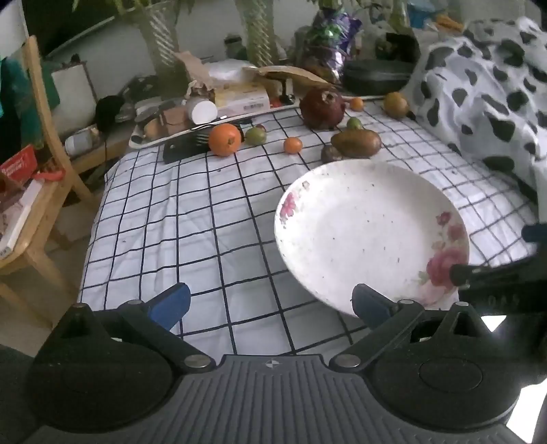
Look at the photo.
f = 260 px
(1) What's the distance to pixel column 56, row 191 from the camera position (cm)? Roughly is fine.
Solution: Close to 55cm.
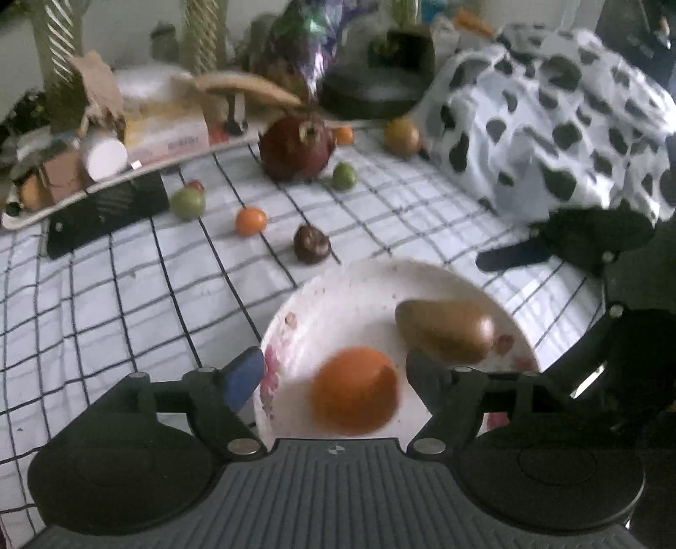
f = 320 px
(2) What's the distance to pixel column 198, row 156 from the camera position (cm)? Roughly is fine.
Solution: Close to 33cm.
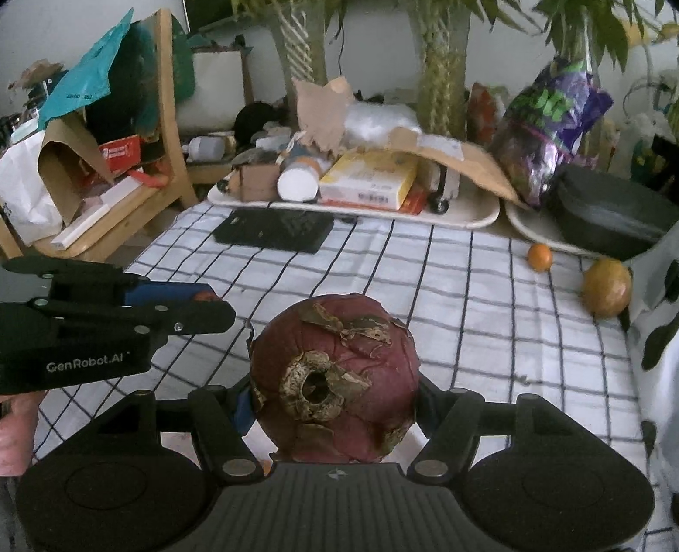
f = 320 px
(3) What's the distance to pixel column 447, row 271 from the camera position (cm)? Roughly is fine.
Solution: Close to 31cm.
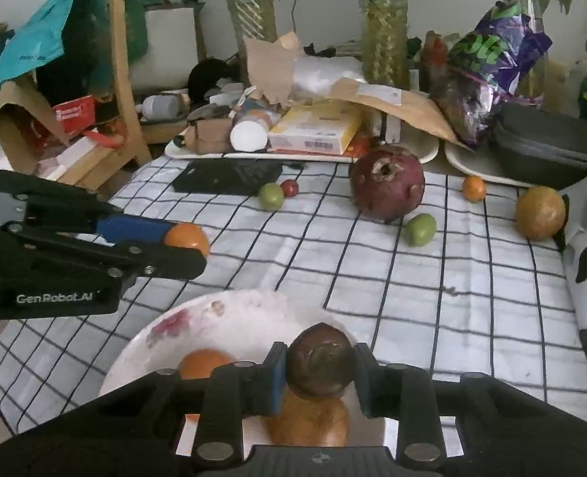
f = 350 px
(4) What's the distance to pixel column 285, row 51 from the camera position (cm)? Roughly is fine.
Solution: Close to 53cm.
